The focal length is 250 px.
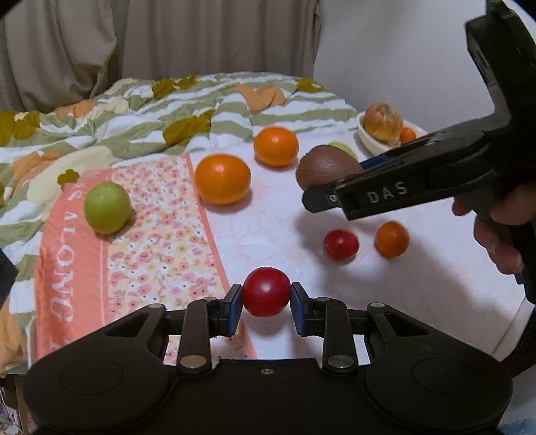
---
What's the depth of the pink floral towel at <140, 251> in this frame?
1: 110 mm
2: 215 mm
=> 2
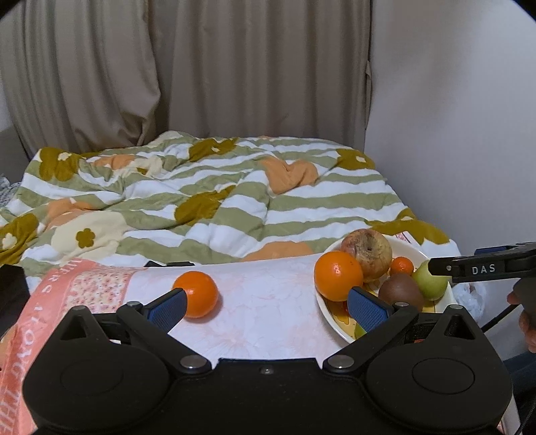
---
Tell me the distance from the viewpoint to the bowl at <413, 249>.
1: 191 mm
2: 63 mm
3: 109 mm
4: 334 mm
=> 4
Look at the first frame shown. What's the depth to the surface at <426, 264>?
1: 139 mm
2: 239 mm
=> 2
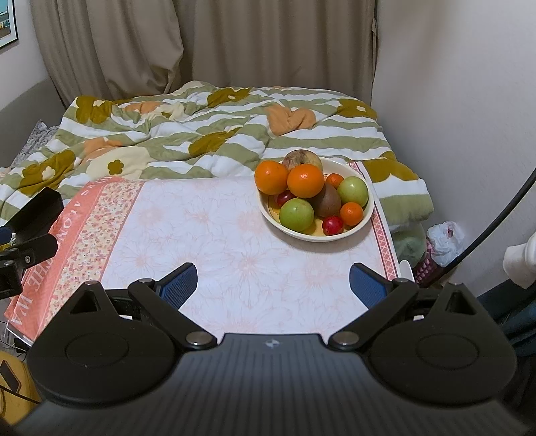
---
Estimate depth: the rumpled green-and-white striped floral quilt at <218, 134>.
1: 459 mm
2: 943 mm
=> 2
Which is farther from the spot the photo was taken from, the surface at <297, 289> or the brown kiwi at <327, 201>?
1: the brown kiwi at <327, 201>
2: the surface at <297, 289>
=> 1
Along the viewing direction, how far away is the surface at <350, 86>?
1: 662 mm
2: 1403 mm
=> 2
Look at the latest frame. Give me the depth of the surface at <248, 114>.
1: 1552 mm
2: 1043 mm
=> 2
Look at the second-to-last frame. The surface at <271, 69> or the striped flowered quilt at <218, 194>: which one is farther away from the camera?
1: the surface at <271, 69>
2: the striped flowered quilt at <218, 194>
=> 1
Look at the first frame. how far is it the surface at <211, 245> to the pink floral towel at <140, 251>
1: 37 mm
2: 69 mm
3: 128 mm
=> 2
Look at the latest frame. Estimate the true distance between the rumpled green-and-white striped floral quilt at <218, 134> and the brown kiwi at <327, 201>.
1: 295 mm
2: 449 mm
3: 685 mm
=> 3
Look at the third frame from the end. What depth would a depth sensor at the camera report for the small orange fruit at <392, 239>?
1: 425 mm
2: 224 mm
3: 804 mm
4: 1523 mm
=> 2
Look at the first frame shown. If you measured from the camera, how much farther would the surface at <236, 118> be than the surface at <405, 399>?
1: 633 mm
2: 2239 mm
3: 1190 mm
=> 1
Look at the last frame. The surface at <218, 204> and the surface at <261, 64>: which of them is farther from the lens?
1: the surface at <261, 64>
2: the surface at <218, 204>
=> 1
